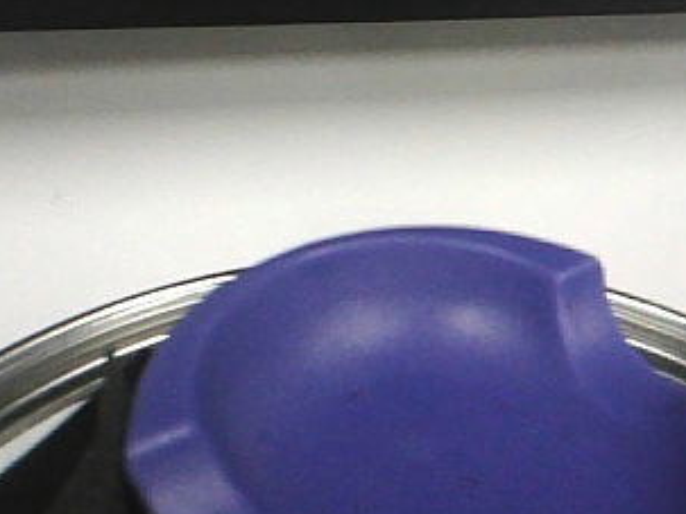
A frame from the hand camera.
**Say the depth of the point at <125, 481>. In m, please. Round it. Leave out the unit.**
0.10

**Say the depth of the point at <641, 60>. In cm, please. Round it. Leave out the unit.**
46

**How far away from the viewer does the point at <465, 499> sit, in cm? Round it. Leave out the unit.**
11

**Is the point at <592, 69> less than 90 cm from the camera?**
Yes.

